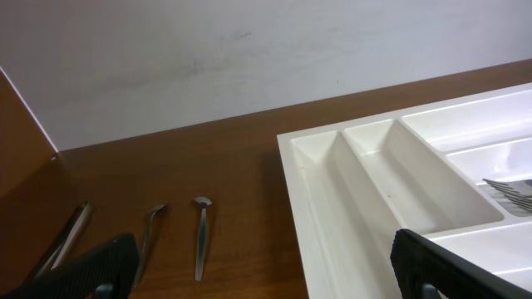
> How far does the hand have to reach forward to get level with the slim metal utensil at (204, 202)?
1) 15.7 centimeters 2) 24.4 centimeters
2
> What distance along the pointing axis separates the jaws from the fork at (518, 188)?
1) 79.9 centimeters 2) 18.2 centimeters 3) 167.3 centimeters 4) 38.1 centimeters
2
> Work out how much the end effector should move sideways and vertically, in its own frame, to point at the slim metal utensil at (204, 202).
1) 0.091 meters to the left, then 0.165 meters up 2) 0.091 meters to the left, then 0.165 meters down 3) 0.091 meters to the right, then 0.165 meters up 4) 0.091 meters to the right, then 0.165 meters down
2
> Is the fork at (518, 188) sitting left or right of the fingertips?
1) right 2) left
1
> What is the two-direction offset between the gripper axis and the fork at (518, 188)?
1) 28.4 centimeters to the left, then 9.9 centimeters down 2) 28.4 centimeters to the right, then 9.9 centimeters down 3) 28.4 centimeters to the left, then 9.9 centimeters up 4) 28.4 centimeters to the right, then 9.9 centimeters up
2
